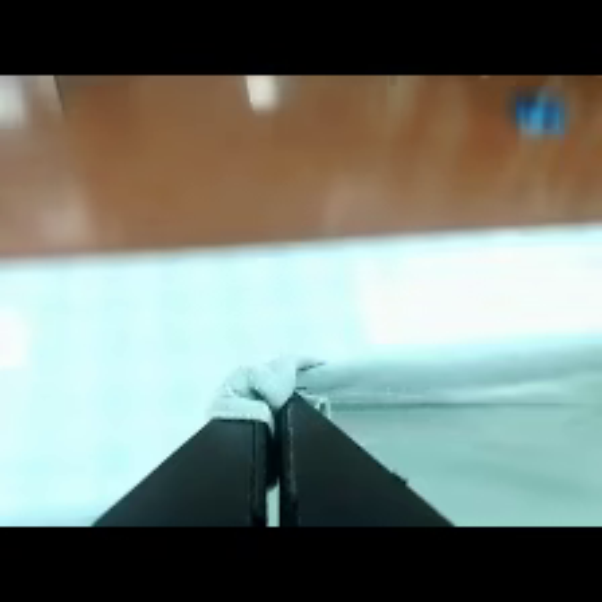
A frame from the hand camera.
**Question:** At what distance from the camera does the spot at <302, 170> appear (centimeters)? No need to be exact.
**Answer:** roughly 101 centimeters

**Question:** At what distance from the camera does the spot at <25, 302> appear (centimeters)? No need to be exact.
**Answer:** roughly 82 centimeters

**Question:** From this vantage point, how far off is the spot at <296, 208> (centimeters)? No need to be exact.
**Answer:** roughly 96 centimeters

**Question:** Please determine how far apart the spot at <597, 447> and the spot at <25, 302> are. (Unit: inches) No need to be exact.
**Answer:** roughly 28 inches

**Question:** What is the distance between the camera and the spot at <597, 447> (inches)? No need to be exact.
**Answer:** roughly 29 inches

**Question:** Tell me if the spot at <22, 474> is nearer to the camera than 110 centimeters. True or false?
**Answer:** true

